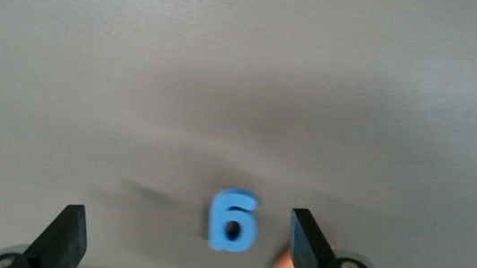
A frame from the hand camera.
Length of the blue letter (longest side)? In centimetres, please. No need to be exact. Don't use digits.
Three centimetres.
